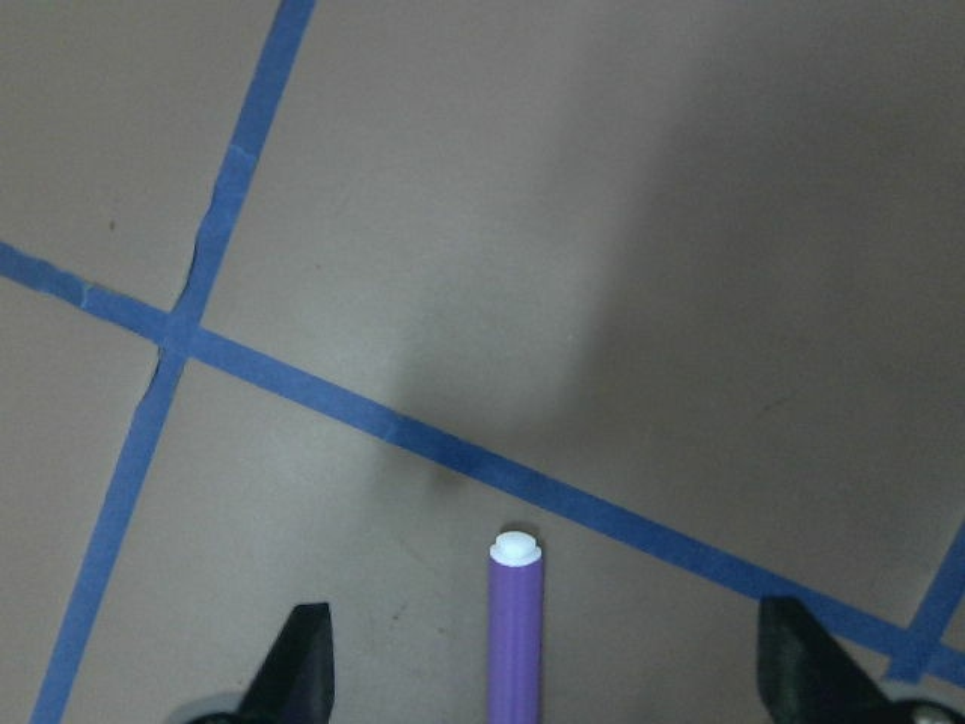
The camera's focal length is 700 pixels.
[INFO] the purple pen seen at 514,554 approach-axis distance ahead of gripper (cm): 4
